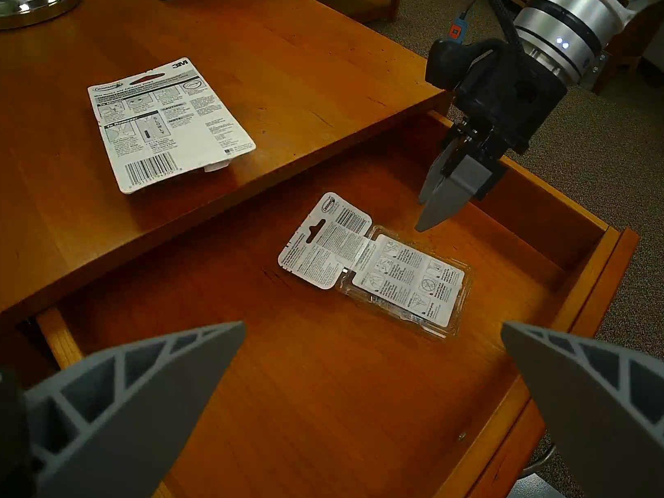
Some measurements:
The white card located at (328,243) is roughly 64 millimetres across.
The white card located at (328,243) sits 379 millimetres from the camera.
